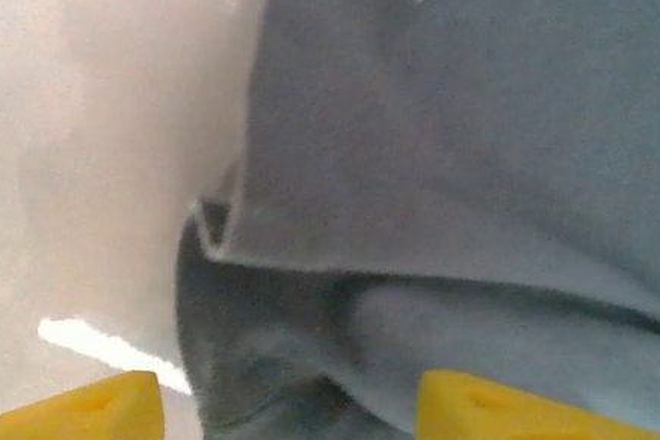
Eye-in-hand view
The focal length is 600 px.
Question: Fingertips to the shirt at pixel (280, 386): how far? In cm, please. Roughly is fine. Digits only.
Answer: 3

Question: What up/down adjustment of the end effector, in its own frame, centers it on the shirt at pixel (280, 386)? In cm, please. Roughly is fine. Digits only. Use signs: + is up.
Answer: -2

